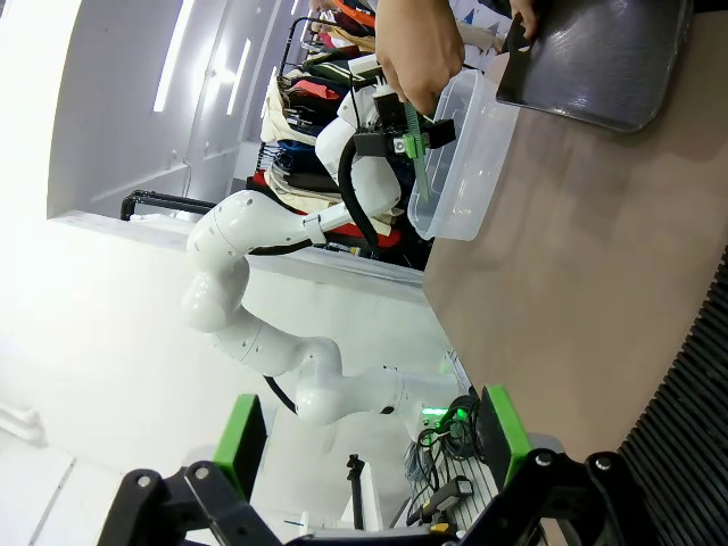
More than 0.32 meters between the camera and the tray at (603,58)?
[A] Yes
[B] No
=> [A] Yes
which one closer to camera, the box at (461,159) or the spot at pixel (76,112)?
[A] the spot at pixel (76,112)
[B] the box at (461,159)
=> [B] the box at (461,159)
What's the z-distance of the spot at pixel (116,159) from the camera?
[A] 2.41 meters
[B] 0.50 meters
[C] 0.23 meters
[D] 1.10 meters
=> [A] 2.41 meters
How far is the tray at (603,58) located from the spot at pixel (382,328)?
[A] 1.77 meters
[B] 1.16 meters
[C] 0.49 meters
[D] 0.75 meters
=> [A] 1.77 meters
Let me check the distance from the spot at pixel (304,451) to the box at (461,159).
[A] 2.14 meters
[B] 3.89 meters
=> [A] 2.14 meters
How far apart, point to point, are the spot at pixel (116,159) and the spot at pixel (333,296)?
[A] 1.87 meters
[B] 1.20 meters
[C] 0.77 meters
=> [A] 1.87 meters
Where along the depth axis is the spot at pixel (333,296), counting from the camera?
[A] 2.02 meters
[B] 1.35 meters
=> [A] 2.02 meters
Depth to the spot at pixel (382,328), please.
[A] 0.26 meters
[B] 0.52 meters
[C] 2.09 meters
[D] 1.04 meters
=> [C] 2.09 meters
